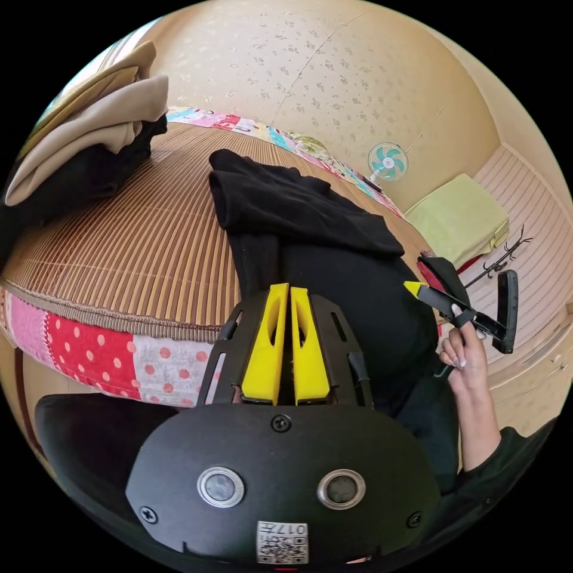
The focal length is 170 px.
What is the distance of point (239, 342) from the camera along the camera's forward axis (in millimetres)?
79

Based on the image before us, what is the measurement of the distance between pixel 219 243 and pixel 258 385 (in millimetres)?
154

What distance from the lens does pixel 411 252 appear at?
0.653 m

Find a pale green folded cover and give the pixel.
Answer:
(460,218)

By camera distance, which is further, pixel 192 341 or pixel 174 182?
pixel 174 182

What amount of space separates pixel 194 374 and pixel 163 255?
0.110m

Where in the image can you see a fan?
(388, 160)

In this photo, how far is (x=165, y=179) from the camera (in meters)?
0.188

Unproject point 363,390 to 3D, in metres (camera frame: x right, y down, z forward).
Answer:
(0.032, 0.042, 0.061)

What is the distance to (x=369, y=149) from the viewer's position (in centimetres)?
118.3

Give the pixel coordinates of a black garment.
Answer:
(333, 281)

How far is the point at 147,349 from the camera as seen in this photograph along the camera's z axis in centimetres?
9.4

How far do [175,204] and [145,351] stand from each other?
0.180m

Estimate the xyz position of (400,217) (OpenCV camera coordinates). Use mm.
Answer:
(838, -561, 1031)

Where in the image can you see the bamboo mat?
(137,239)

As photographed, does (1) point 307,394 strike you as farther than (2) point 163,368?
No

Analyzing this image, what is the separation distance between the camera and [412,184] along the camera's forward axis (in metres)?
1.507

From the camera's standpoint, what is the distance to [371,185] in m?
1.272

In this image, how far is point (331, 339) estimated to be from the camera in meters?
0.083

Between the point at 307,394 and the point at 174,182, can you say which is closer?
the point at 307,394

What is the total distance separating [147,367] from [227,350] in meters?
0.086

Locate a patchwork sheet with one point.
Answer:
(102, 351)
